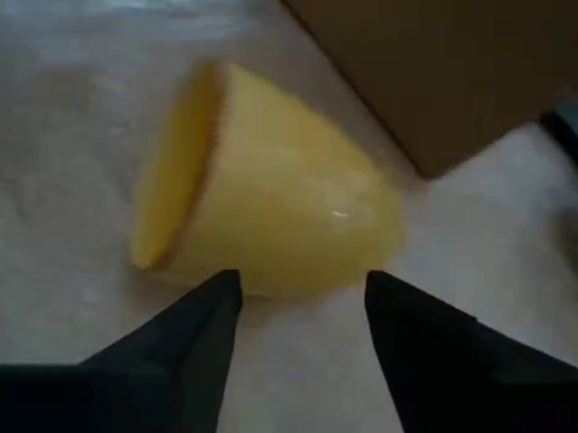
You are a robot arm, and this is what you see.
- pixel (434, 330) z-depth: 7.2 centimetres
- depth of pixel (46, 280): 14.6 centimetres
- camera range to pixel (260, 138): 12.8 centimetres
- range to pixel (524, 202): 35.9 centimetres
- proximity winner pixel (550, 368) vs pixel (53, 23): pixel (550, 368)
